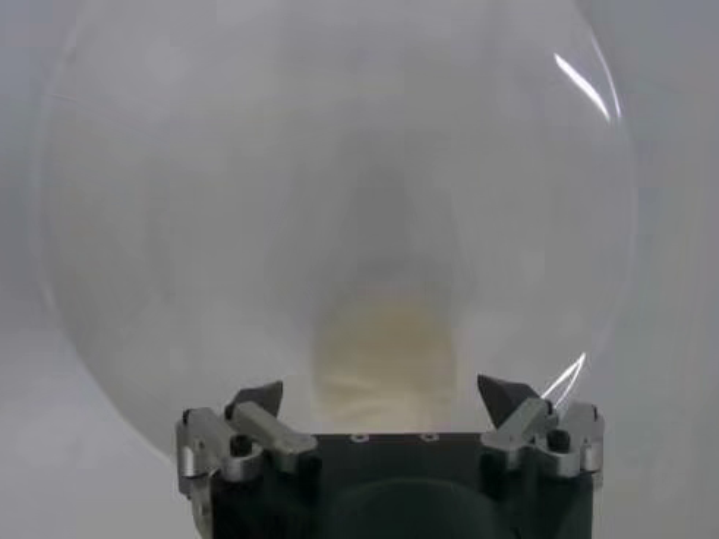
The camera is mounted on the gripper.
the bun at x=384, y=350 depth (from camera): 10.7 inches
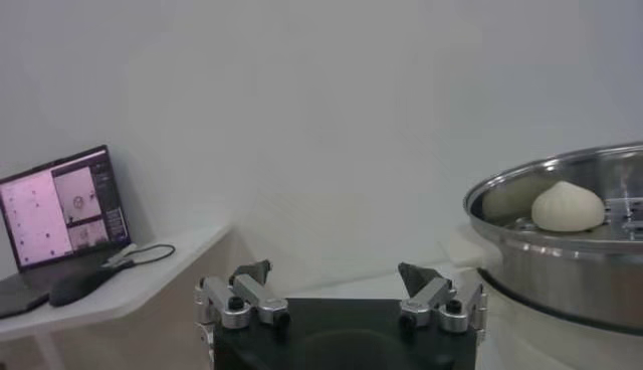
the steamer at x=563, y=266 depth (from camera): 9.8 inches
